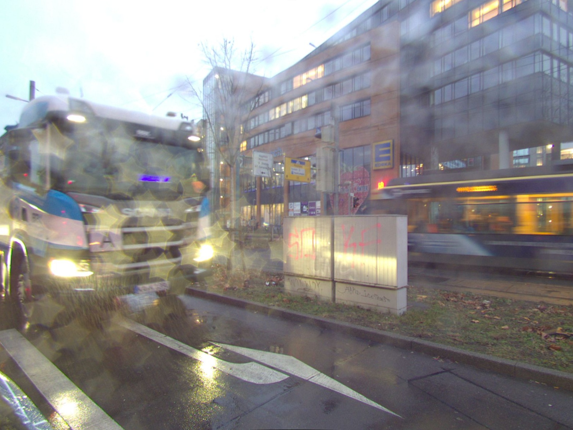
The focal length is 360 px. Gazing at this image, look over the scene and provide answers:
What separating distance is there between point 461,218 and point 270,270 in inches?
258

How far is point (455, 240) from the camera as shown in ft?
38.6

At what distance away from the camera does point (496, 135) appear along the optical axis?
34804 millimetres

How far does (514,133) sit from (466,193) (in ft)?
91.7

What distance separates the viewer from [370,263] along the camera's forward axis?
550 centimetres

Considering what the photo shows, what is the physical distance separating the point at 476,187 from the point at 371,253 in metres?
7.77

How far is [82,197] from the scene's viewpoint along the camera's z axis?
474 cm

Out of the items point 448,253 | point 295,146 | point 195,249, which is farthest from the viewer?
point 295,146

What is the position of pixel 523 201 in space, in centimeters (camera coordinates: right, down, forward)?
(711, -40, 1057)

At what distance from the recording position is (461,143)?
1490 inches

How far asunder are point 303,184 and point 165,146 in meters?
28.0

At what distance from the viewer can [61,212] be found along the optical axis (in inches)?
181

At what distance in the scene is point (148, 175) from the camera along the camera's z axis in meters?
6.47

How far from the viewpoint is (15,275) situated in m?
5.81

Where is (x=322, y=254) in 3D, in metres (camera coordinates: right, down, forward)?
(0.62, 0.66, 6.17)

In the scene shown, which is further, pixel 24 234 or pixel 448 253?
pixel 448 253

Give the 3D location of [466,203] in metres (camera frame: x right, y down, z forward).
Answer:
(5.90, -0.36, 11.60)

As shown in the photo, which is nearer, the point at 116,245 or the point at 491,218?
the point at 116,245

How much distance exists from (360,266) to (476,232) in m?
7.60

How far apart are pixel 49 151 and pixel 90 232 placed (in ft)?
3.98

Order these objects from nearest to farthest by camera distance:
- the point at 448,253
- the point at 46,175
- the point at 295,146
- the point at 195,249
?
the point at 46,175, the point at 195,249, the point at 448,253, the point at 295,146

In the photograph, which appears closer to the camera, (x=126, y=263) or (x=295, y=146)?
(x=126, y=263)

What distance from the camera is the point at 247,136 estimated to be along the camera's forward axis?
27.8 ft
